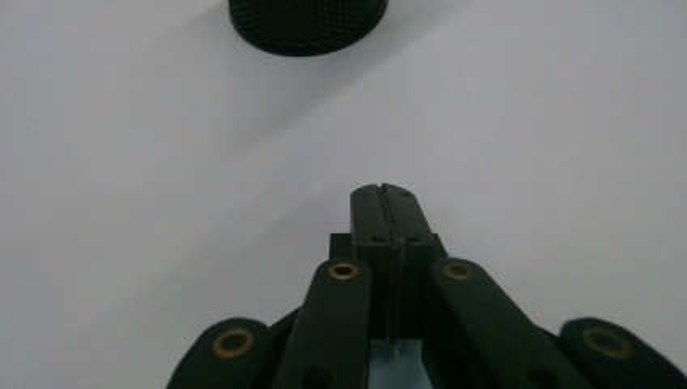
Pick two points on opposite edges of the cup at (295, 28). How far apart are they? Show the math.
Actual size ≈ 6.7 cm
Opposite edges: (235, 28), (373, 28)
Size in the image = 373 − 235 = 138 px
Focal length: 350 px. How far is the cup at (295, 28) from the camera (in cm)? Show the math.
Distance from the camera = focal length × actual size ÷ size in the image = 350 × 6.7 ÷ 138 = 17.0 cm
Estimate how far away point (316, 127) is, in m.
0.148
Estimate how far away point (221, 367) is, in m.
0.051
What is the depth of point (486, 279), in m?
0.068
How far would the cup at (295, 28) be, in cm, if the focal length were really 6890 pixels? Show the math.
Distance from the camera = focal length × actual size ÷ size in the image = 6890 × 6.7 ÷ 138 = 334.5 cm
